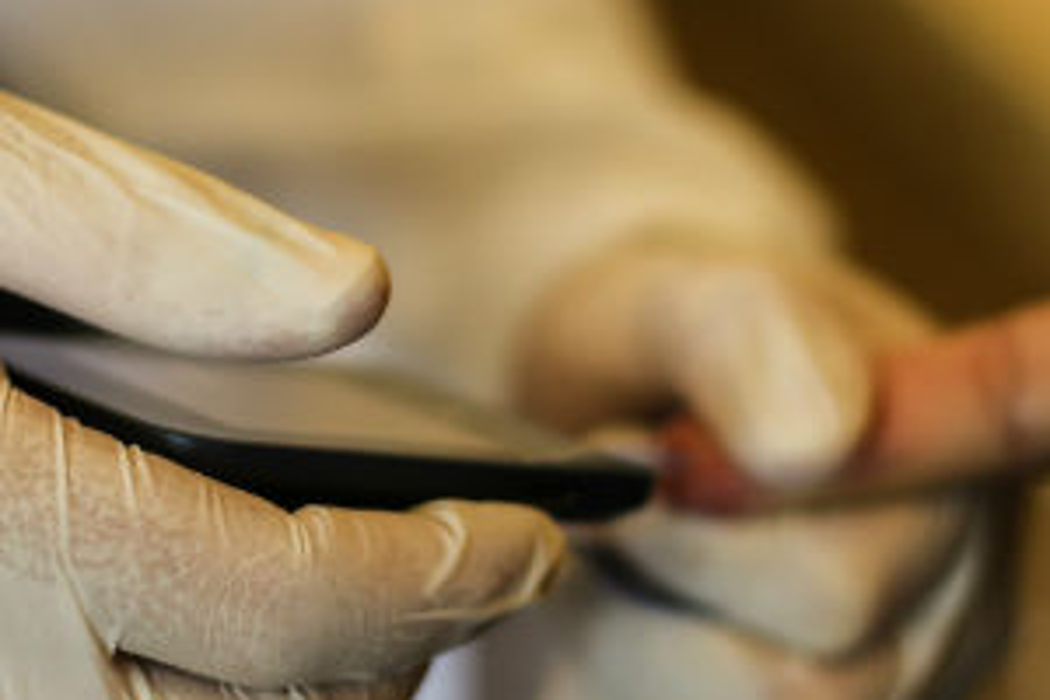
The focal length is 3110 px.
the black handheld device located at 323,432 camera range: 15.4 inches
